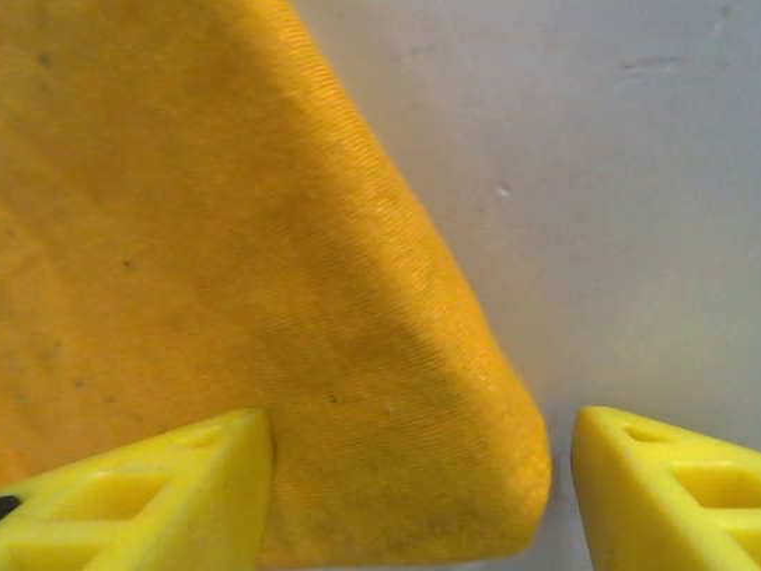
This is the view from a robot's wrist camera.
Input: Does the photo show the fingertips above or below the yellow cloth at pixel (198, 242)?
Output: below
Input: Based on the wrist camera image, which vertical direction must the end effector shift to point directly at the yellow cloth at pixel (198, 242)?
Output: up
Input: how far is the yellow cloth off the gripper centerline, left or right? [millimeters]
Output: 40 millimeters left
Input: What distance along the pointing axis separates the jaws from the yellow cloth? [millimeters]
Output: around 19 millimeters
